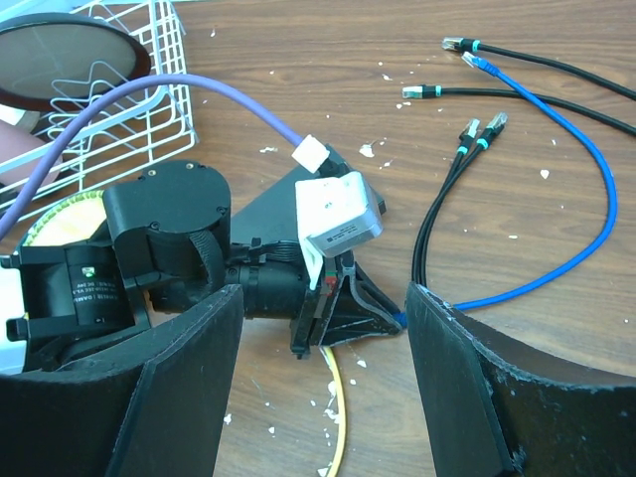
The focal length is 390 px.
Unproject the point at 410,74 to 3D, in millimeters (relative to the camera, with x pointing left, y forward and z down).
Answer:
(-105, 479, -210)

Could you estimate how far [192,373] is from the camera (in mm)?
94

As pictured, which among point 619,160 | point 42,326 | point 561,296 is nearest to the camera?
point 42,326

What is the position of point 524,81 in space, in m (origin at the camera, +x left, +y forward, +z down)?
(-0.223, 0.436, -0.183)

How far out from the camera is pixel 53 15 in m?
0.404

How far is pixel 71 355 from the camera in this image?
0.225 meters

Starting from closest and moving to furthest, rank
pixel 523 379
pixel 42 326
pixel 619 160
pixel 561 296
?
pixel 523 379, pixel 42 326, pixel 561 296, pixel 619 160

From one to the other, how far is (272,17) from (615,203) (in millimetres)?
513

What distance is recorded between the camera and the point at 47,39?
0.429 m

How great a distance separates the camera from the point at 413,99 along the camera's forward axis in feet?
1.518

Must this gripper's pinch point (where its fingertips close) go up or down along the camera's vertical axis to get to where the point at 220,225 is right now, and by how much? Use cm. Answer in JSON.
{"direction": "up", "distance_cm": 2.9}

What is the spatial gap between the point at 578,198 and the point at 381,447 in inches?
11.69

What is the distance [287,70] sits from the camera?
533mm

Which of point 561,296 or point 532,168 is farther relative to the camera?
point 532,168

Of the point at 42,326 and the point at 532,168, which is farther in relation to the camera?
the point at 532,168

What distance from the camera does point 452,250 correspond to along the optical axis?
384 millimetres

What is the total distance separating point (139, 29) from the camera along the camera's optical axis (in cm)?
64.6

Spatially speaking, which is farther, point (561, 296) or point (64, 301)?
point (561, 296)

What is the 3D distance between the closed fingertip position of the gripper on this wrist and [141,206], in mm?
121

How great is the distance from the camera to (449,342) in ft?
0.315

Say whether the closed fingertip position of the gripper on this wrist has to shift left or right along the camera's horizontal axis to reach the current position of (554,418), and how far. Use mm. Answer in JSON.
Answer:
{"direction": "right", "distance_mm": 33}

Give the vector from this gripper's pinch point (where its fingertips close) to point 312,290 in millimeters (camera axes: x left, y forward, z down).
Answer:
(8, 116, 13)

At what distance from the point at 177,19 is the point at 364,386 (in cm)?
58.0

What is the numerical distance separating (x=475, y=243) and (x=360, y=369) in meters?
0.164

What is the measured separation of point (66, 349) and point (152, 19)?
0.456 meters

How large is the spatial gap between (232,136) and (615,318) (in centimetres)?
46.0

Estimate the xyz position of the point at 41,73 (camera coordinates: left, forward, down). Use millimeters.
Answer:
(354, 480, -213)
